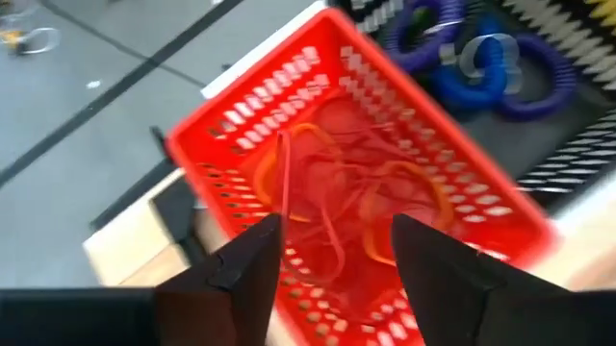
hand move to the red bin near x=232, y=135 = Left: 2 inches, up: 1 inch and forward: 3 inches
